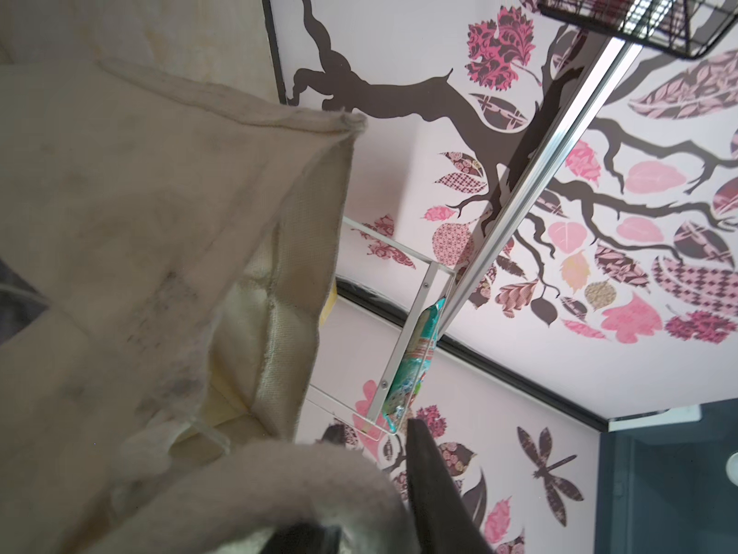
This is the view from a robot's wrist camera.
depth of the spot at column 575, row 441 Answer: 33.9 inches
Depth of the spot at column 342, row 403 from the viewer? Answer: 34.1 inches
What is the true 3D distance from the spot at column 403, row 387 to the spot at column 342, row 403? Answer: 21.7 inches
